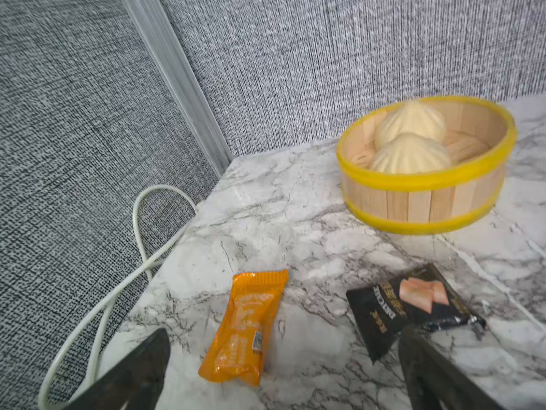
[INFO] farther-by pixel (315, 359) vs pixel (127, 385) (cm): 10
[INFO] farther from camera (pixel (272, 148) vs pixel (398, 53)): pixel (272, 148)
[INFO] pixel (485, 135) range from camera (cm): 23
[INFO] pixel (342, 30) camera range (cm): 36
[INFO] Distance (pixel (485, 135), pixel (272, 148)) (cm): 35
